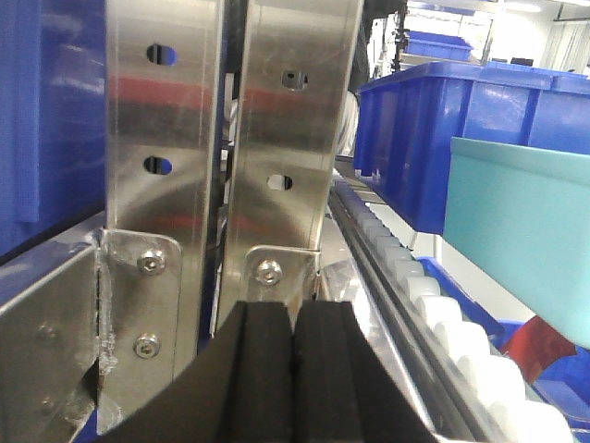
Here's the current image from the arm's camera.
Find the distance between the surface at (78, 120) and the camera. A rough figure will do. 26 centimeters.
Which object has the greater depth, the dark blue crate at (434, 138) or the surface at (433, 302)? The dark blue crate at (434, 138).
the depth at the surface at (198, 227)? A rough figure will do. 22 centimeters.
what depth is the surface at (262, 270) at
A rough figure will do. 23 centimeters.
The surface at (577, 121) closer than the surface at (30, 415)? No.
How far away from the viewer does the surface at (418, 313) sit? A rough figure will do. 31 centimeters.
